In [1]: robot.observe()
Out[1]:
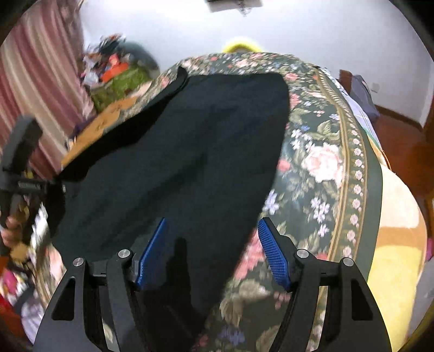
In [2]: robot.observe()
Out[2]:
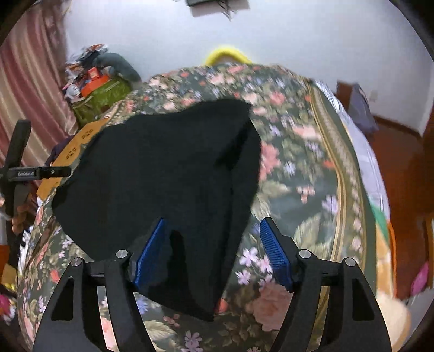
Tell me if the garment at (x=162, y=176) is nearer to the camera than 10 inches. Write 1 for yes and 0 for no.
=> 1
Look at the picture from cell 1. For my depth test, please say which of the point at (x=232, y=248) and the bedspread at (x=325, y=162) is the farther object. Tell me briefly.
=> My answer is the bedspread at (x=325, y=162).
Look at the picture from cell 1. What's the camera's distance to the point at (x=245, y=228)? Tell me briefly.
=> The depth is 6.2 inches.
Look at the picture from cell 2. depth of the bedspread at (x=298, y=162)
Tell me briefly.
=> Maybe 6.5 inches.
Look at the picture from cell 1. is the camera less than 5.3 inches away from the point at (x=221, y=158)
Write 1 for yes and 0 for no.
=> 0
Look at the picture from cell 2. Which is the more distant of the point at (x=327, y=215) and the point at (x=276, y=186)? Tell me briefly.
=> It's the point at (x=276, y=186).
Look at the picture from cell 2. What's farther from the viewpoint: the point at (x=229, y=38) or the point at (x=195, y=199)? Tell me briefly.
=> My answer is the point at (x=229, y=38).
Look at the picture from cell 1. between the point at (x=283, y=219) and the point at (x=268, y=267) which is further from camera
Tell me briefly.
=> The point at (x=283, y=219).
